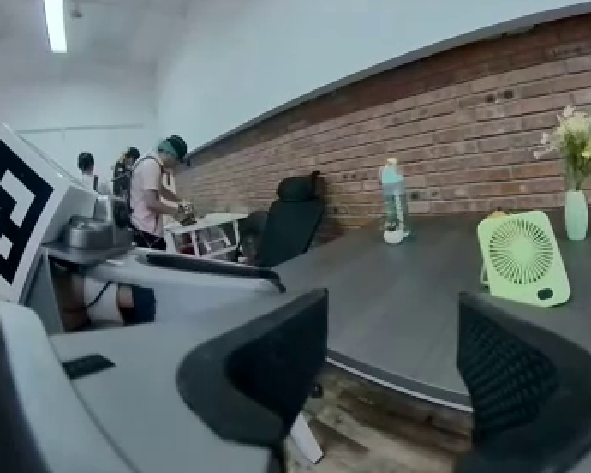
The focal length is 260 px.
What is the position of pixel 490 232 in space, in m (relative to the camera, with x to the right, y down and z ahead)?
(0.315, 0.008, 0.350)

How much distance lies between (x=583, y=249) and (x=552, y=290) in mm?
242

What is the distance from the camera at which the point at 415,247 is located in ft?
2.334

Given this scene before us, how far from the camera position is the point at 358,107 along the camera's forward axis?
113.0 centimetres

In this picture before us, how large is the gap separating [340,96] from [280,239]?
0.825m

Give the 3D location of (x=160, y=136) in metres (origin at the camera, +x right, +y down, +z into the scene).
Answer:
(-2.191, -1.417, 3.946)

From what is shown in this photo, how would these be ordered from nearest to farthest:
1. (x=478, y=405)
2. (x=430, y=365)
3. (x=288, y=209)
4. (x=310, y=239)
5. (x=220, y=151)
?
(x=478, y=405) < (x=430, y=365) < (x=310, y=239) < (x=288, y=209) < (x=220, y=151)

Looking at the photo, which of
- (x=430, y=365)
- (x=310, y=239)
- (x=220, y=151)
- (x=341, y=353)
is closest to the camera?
(x=430, y=365)

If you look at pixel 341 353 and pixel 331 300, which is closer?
pixel 341 353

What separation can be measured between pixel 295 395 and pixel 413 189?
110.4 centimetres

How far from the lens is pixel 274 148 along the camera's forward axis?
1781 mm

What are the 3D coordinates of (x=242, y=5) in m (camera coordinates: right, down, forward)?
(-0.529, -1.600, 1.507)

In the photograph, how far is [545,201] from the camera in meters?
0.618

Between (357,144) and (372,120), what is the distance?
0.153 meters

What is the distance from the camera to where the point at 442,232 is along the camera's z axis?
76.6 cm

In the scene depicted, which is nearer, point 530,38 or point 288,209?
point 530,38

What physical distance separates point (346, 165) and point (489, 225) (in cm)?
101.9

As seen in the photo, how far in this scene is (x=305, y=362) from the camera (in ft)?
0.313

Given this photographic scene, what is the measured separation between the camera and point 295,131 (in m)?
1.558

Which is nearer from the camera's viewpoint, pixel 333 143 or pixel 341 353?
pixel 341 353

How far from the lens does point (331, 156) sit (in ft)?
4.516

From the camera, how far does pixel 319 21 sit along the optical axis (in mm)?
1010
